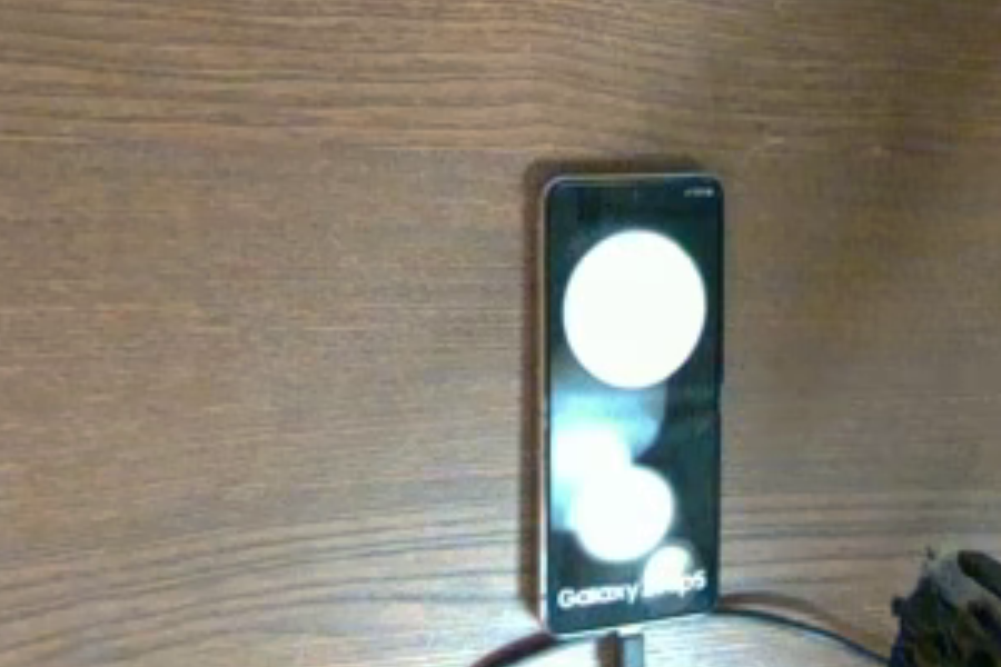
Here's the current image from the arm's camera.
### The phone: how long, in centimeters? Tell me briefly.
I'd put the phone at 16.3 cm.

